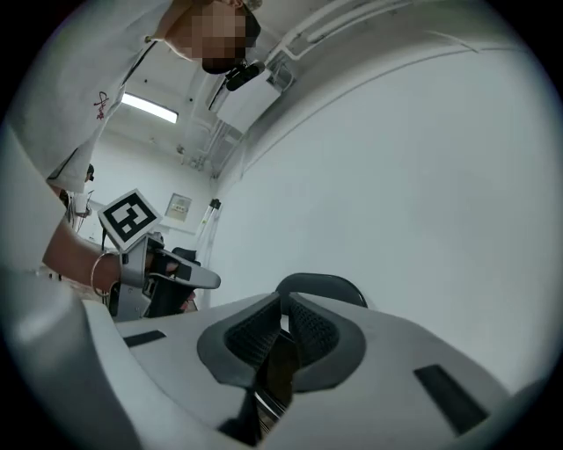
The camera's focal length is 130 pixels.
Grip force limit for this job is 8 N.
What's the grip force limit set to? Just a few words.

8 N

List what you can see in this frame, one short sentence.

I can see gripper jaws, a person in a white top, a second handheld device with a black-and-white square marker, a dark rounded chair back, a white wall, a ceiling light and some pipes.

Which one is farther, camera-wise: point (246, 264) or the backrest at (321, 286)?

point (246, 264)

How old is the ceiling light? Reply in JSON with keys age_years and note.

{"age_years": null, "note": "can't tell the light's age from a photo"}

how far apart the backrest at (321, 286) and point (258, 228)
Give it in m. Round it. Just the number.

0.7

Let me know the depth of point (258, 228). Give it in m. Round it. Just the number.

1.0

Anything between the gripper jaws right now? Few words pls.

A dark, shiny object, unclear what

